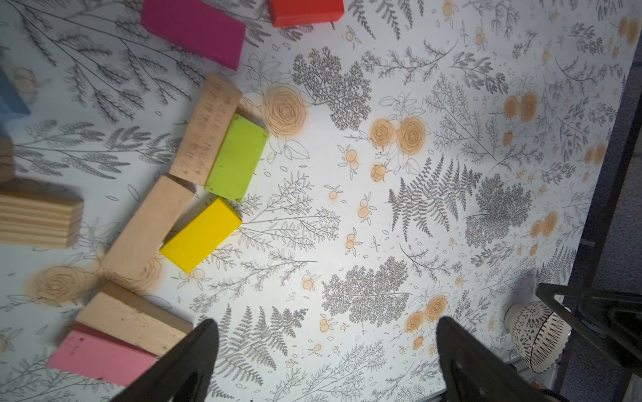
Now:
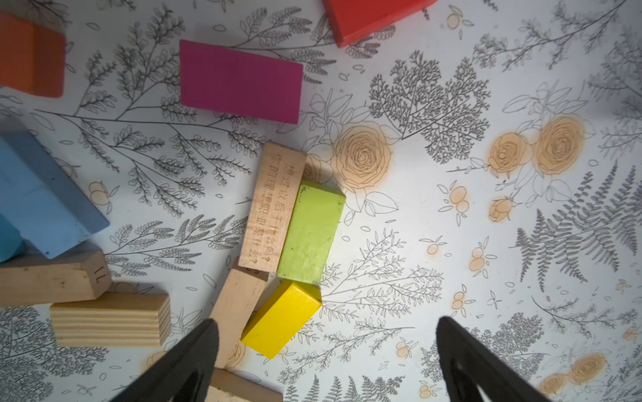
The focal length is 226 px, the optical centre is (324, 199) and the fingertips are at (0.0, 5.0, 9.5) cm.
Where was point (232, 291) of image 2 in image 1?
[158, 196]
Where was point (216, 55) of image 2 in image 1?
out of view
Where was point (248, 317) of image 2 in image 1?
[170, 227]
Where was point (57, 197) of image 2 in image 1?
out of view
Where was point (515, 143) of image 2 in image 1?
[386, 127]
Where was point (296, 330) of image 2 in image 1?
[217, 245]
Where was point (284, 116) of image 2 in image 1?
[227, 57]
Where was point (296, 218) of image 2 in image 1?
[227, 141]
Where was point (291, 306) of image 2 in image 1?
[215, 218]
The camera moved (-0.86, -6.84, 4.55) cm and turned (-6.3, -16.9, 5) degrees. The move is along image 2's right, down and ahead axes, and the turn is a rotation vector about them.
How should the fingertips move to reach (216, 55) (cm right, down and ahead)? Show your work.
Match in image 1: out of view, so can't triangulate
Depth ≈ 11.1 cm
Right of the camera ≈ -5.3 cm
Down from the camera ≈ -6.7 cm
From the fingertips = (right, down, depth) - fingertips = (-5.3, -6.7, 11.1) - (0.0, 5.0, 9.5) = (-5.3, -11.7, 1.6) cm
Between the fingers? no
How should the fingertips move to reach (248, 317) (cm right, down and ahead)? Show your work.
Match in image 1: (170, 227)
Lens distortion: small
With the camera's turn undone = (170, 227) rotated by (6.3, 16.9, -5) degrees = (256, 209)
Disparity in y = 209 - 317 = -108 px
Pixels from centre = 209 - 199 = 10 px
Depth = (focal length · move down - pixels from centre · move ahead) / disparity = (226 · (-6.84) - 10 · 4.55) / (-108) = (-1545.84 - 45.5) / (-108) = -1591.34 / (-108) = 14.7 cm
Right of the camera ≈ -5.0 cm
Down from the camera ≈ 7.2 cm
From the fingertips = (right, down, depth) - fingertips = (-5.0, 7.2, 14.7) - (0.0, 5.0, 9.5) = (-5.0, 2.2, 5.2) cm
Between the fingers? no
